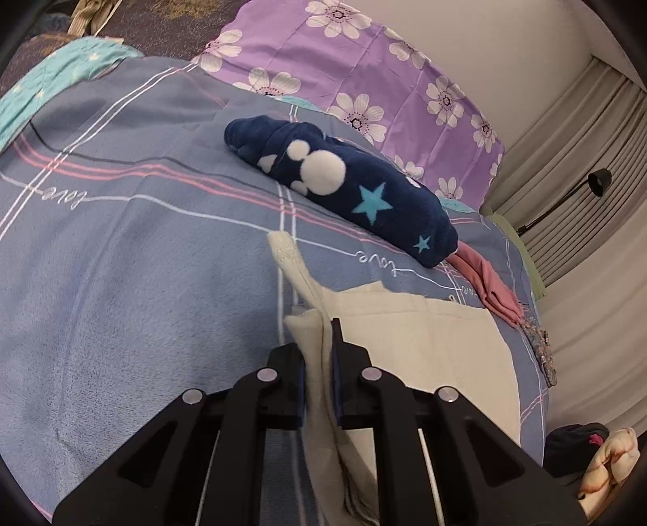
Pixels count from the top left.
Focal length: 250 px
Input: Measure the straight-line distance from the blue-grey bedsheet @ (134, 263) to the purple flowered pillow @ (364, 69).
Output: Close to 95.5 centimetres.
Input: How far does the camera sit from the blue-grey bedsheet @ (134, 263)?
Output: Maybe 14.4 centimetres.
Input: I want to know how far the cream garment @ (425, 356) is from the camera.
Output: About 22.7 centimetres from the camera.
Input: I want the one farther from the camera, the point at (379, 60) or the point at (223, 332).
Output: That would be the point at (379, 60).
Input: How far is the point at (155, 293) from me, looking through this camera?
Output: The camera is 14.2 centimetres from the point at (155, 293).
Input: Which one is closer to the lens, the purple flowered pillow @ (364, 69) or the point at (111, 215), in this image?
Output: The point at (111, 215) is closer to the camera.
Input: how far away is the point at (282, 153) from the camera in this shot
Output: Depth: 31.7 centimetres.
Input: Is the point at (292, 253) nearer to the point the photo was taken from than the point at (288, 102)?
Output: Yes.
